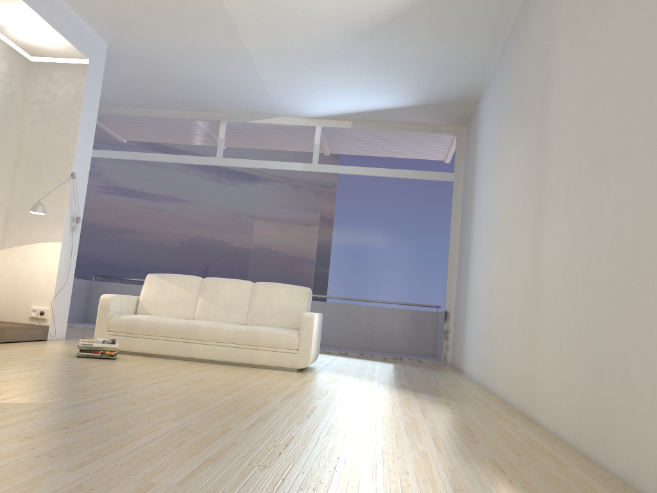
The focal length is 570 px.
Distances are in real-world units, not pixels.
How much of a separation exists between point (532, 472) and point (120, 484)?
1.62m

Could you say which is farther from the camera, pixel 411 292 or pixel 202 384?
pixel 411 292

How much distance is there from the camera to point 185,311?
6.10 m

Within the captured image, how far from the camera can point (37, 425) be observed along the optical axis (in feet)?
7.77

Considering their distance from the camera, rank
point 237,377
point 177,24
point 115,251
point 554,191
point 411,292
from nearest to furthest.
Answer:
point 554,191 < point 237,377 < point 177,24 < point 411,292 < point 115,251

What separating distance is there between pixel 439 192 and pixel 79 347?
561 cm

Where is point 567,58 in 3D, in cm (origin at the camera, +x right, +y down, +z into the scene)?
(152, -120, 363)

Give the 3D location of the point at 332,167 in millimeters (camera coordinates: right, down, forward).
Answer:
(65, -1219, 8822)

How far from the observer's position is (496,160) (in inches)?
232

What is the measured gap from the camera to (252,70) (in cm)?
734

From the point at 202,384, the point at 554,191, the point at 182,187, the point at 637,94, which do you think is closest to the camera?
the point at 637,94

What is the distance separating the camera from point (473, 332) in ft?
21.3

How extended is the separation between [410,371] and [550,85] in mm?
3756

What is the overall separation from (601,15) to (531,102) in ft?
4.84

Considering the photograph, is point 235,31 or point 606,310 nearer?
point 606,310

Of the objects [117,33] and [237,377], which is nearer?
[237,377]

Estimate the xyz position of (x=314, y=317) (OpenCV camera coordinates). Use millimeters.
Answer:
(-132, 677, 5433)

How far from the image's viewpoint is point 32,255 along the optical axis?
20.9ft

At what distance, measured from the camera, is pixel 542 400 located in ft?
11.7

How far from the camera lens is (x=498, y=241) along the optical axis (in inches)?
214

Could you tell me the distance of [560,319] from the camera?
3.35 m

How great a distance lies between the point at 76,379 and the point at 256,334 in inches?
77.5

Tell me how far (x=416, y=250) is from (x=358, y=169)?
1.53m
